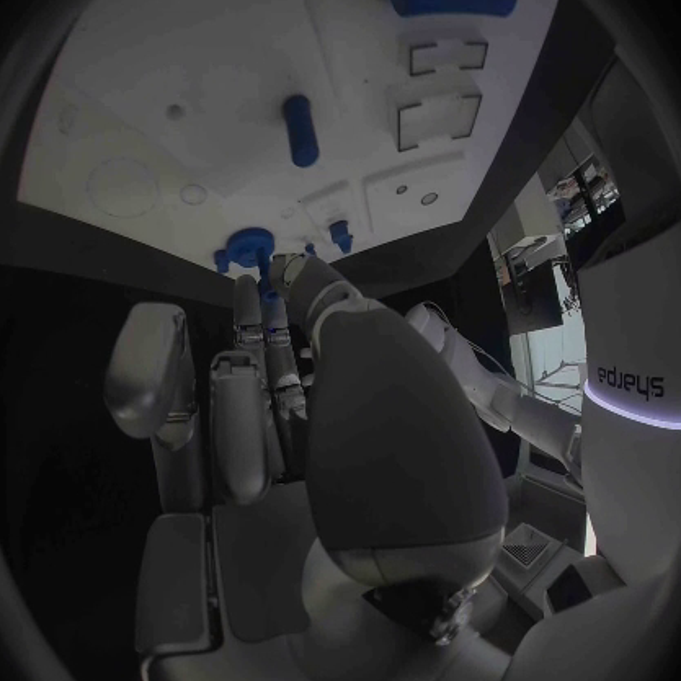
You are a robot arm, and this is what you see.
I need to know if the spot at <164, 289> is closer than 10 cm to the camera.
No
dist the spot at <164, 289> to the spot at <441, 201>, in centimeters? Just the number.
41.7
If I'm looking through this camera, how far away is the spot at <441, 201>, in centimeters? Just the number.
26.3
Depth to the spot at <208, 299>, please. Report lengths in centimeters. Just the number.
35.6
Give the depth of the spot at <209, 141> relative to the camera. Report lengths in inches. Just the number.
4.1
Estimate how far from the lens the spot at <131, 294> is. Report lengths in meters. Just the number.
0.216
